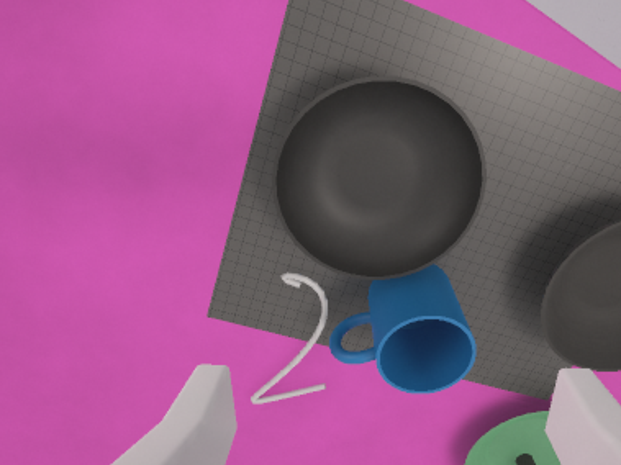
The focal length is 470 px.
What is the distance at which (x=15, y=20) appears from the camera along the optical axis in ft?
1.083

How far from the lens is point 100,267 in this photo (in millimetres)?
411

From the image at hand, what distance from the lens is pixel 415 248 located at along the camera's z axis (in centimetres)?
36.4

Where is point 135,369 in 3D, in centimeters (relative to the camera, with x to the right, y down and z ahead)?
(-16.3, 13.0, 45.9)

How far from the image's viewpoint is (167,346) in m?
0.445

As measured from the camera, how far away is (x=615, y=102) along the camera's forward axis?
1.076 ft

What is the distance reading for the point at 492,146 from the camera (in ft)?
1.141

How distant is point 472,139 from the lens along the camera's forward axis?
31.1cm

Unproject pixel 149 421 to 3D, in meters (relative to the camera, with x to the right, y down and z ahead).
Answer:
(-0.161, 0.193, 0.489)

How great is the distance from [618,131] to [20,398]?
58.5 cm

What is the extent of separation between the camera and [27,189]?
0.382 meters
